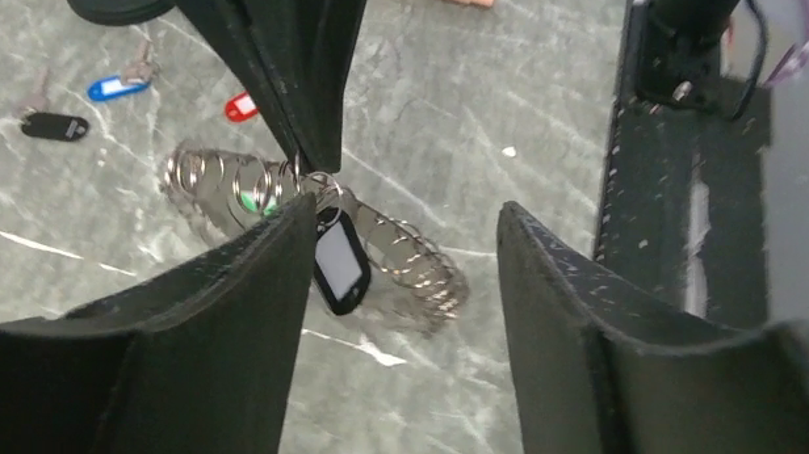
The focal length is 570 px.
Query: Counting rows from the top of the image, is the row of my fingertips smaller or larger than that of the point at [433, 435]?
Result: Smaller
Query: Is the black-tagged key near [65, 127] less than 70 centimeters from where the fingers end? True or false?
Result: True
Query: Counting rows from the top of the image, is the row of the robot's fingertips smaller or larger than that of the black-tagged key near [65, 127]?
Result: Larger
